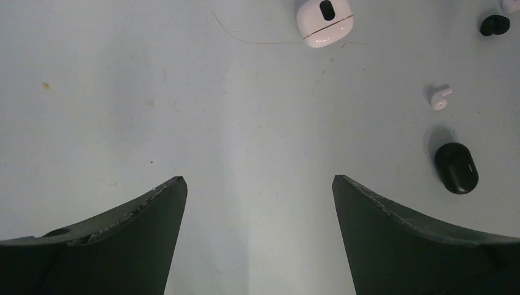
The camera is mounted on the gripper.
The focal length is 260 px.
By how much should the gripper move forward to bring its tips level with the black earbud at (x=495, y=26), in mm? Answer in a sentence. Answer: Along the gripper's pointing direction, the black earbud at (x=495, y=26) lies ahead of the fingertips by 210 millimetres.
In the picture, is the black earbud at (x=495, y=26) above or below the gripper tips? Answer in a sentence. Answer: The black earbud at (x=495, y=26) appears above the gripper tips in the picture.
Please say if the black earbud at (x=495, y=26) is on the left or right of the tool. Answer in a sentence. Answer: Relative to my fingers, the black earbud at (x=495, y=26) is on my right.
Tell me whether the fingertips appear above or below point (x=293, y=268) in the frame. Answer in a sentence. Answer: The fingertips appear above point (x=293, y=268) in the frame.
